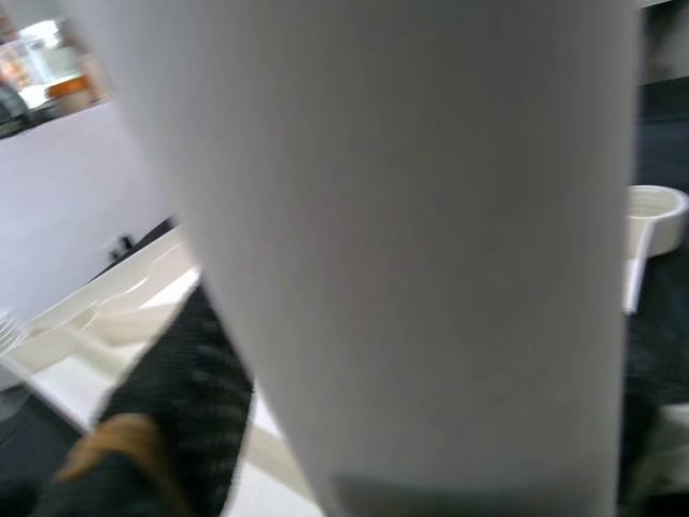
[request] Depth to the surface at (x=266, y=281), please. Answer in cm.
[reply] Roughly 5.7 cm
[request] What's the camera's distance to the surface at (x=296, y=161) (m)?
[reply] Roughly 0.047 m
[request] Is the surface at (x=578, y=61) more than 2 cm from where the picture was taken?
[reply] Yes
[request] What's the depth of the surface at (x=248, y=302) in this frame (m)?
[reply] Roughly 0.061 m
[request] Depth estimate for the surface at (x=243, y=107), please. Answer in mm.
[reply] Roughly 46 mm
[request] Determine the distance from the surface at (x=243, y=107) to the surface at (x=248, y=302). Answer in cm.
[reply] Roughly 2.7 cm
